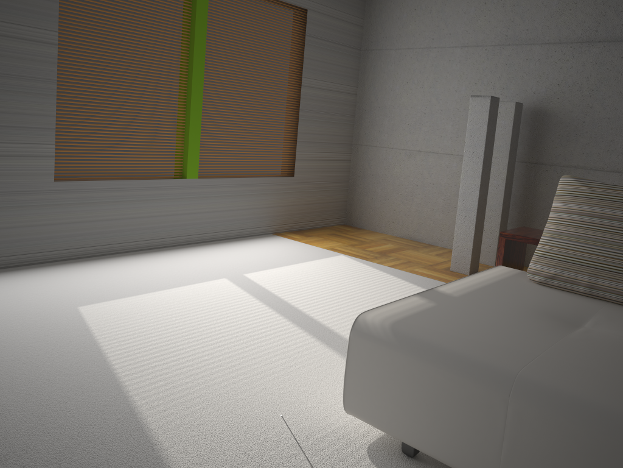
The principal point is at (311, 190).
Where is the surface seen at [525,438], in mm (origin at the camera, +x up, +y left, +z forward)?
(-804, -696, 1749)

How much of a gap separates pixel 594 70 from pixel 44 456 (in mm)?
5360

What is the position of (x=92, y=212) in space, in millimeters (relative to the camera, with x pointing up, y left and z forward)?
(-188, 1865, 4585)

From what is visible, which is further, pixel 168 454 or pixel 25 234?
pixel 25 234

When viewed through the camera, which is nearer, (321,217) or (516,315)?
(516,315)

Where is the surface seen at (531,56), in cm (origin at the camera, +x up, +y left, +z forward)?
(139, -228, 558)

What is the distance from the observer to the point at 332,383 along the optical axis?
8.92 feet

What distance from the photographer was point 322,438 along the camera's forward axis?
223cm

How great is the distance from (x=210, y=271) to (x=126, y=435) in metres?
2.40

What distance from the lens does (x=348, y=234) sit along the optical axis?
6.59 meters

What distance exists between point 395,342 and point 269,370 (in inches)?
37.8

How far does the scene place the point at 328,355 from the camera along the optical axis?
10.0 feet

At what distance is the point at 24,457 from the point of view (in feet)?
6.39

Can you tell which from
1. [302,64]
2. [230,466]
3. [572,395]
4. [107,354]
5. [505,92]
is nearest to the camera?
[572,395]

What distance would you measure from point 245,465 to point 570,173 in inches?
179

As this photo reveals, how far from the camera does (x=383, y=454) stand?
2152 mm

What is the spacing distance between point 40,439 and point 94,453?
0.24m

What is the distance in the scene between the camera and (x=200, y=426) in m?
2.24

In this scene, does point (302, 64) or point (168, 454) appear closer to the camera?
point (168, 454)

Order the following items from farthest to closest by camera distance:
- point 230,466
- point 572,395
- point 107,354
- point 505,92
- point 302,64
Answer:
point 302,64 > point 505,92 > point 107,354 > point 230,466 > point 572,395

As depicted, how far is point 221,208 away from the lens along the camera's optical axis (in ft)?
18.5

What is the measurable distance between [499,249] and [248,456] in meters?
2.08

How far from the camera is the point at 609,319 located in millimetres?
2465
